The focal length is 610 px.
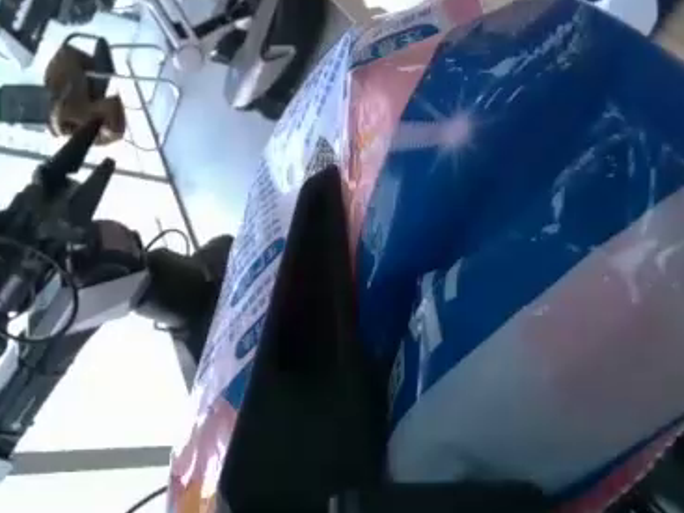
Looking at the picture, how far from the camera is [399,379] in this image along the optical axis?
0.264ft

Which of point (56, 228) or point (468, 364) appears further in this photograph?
point (56, 228)

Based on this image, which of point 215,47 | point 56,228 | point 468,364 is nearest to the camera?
point 468,364

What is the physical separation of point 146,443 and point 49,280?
1403 millimetres

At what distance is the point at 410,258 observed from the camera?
8.3cm

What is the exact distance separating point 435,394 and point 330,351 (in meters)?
0.017

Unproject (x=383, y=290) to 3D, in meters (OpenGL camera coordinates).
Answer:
(0.006, -0.005, -0.085)

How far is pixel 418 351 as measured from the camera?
0.078 meters

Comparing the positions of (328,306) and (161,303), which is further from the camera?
(161,303)

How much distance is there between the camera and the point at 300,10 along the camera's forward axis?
80.47 inches

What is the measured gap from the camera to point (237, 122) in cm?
259.9

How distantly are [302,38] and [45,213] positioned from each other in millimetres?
1689

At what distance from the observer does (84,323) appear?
2.009ft

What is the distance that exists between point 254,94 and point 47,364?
156.0 centimetres

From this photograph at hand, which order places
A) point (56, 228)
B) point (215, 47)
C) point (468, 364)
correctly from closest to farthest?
point (468, 364) < point (56, 228) < point (215, 47)

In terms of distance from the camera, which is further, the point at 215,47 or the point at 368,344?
the point at 215,47

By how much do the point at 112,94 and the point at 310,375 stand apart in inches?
134.55

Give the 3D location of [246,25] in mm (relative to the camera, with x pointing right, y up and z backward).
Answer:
(-335, 816, -2090)

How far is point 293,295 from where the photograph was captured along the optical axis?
9.1 cm

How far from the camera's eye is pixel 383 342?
0.086 metres

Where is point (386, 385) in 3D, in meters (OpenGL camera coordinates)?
(0.006, -0.017, -0.084)

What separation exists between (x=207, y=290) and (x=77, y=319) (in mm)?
147

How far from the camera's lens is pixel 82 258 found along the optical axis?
594 mm
